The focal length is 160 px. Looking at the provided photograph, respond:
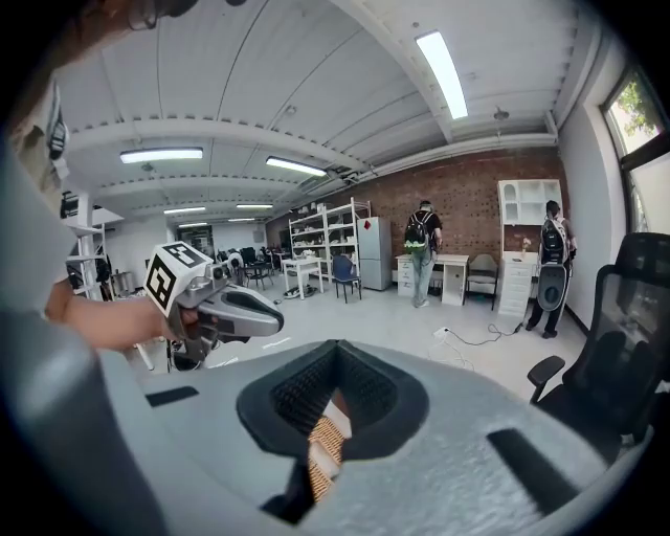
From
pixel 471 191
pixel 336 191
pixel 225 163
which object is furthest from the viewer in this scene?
pixel 336 191

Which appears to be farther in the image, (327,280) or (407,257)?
(327,280)

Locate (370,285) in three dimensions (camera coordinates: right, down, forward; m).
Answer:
(0.733, 0.440, 3.383)

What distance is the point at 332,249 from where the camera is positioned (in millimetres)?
4403

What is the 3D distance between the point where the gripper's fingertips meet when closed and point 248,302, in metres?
0.150

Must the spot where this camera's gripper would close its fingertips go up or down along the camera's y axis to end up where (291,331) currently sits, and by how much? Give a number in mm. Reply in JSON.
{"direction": "down", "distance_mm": 861}

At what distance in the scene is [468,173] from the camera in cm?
201.6

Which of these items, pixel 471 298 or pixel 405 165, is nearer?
pixel 471 298

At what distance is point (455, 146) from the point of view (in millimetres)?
1767

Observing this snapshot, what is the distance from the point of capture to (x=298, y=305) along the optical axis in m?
2.934

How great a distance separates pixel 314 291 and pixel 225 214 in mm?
4633

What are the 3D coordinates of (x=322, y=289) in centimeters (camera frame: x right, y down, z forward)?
(-30.6, 55.5, 355.6)

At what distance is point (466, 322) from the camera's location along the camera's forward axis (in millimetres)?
1627

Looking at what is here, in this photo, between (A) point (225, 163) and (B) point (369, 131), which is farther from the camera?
(A) point (225, 163)

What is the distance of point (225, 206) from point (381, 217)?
528.1 cm

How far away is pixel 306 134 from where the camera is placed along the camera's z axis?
2.121 metres

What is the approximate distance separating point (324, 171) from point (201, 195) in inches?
157.09

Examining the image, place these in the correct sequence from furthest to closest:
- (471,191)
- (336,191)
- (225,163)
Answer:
(336,191) > (225,163) > (471,191)

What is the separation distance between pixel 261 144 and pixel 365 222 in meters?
2.457

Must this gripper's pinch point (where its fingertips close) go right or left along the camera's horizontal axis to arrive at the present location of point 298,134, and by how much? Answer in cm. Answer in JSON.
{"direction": "left", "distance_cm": 60.1}

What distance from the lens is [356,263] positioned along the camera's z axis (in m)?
3.576

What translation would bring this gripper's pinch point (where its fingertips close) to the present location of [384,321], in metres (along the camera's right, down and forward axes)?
(0.669, 0.728, 1.944)

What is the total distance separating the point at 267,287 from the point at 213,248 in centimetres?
311.7

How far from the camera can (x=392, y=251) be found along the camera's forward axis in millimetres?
3442

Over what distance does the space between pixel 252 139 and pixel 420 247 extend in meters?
2.886

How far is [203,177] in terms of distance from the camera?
2.756 metres

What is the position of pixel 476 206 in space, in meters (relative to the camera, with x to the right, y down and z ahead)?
(2.365, -0.984, 2.057)
